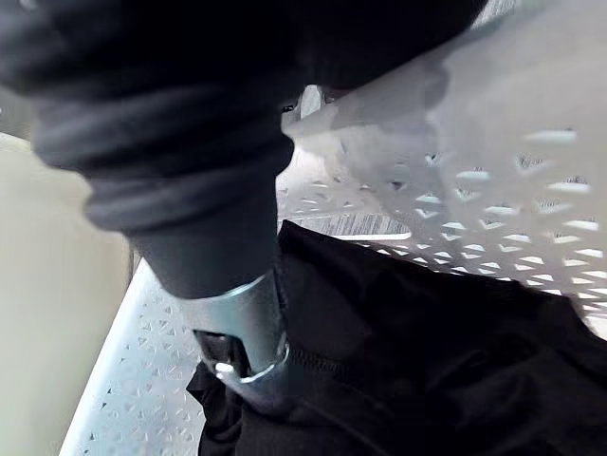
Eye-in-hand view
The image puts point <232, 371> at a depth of 8.8 cm.
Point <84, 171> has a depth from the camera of 5.2 cm.
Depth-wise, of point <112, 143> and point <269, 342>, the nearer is point <112, 143>.
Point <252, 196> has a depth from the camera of 6.0 cm.
